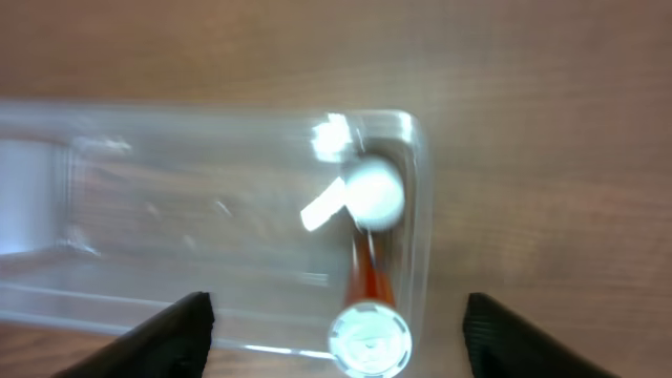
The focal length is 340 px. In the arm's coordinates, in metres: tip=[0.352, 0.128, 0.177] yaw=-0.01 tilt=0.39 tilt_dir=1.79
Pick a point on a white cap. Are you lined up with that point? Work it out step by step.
White cap: pixel (370, 332)
Going straight down, the gripper lands at: (356, 219)
Gap right in the image ≈ 0.011 m
Gap up in the image ≈ -0.031 m
Image right, in the arm's axes = (cos(yaw), sin(yaw)) = (cos(-0.01), sin(-0.01)) = (1.000, -0.010)
Image up, in the arm's axes = (-sin(yaw), cos(yaw)) = (0.010, 1.000)
Move = gap right × image right + gap up × image up = 0.011 × (1.000, -0.010) + (-0.031) × (0.010, 1.000) = (0.011, -0.031) m
Goal = tip + move = (0.352, 0.128) + (0.011, -0.031) = (0.363, 0.097) m
Length of the move = √(0.011² + (-0.031)²) = 0.033 m
Lined up (within 0.02 m)? 0.033 ≥ 0.02, so no
